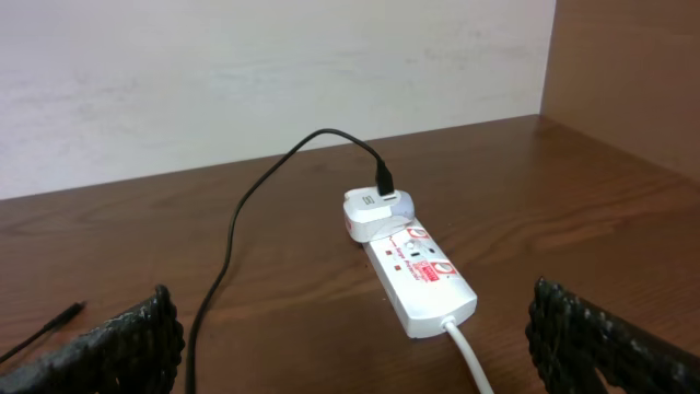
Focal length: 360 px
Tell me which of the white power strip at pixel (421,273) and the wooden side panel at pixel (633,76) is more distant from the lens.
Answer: the wooden side panel
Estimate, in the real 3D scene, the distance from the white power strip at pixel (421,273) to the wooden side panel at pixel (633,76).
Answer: around 19.0 in
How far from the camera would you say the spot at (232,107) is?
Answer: around 22.3 in
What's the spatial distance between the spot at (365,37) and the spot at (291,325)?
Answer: around 18.0 in
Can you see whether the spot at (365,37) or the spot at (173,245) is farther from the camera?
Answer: the spot at (365,37)
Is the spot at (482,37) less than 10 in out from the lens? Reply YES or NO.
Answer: NO
